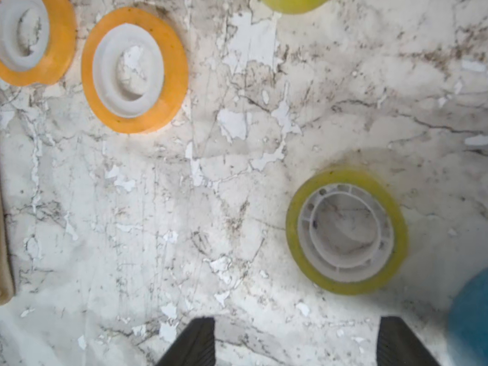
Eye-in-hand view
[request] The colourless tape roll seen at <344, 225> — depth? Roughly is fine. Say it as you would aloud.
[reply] Thirteen centimetres.
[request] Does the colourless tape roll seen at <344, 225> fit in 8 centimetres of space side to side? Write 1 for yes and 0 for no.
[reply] 1
